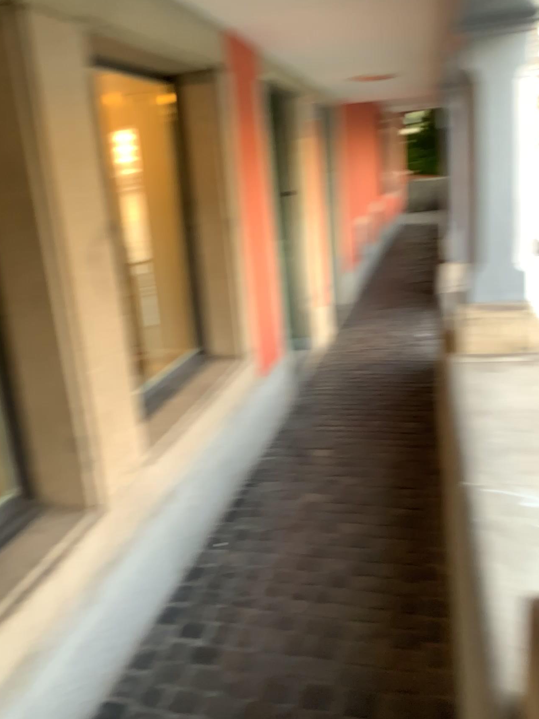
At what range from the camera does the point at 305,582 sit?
7.86ft

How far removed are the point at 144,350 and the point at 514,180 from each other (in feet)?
6.53

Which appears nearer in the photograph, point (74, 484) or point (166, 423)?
point (74, 484)

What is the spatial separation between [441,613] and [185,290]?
2.01 meters

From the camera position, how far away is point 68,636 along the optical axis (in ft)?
5.82

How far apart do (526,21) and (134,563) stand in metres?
2.14

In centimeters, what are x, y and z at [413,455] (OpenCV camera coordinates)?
(72, 48, 334)

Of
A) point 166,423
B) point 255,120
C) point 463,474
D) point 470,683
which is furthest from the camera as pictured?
point 255,120

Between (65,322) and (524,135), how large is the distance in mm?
1627

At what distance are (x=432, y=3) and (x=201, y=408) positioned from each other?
2.02 metres

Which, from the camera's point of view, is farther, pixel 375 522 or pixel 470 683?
pixel 375 522

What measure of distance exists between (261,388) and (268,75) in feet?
7.44

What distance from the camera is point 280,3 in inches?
106

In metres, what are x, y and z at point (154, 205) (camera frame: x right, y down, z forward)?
(-0.59, -0.79, 3.41)

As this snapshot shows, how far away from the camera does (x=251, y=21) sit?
2.96 meters

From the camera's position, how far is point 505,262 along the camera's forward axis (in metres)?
2.38

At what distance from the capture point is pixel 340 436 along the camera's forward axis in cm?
364

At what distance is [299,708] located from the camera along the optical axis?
185cm

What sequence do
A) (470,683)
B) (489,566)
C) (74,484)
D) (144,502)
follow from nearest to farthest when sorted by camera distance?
1. (470,683)
2. (489,566)
3. (74,484)
4. (144,502)

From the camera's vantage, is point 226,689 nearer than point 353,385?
Yes

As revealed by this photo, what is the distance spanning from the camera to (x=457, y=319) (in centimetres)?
250

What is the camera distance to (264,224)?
361 cm

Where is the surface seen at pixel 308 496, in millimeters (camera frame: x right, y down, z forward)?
(177, 614, 3006)
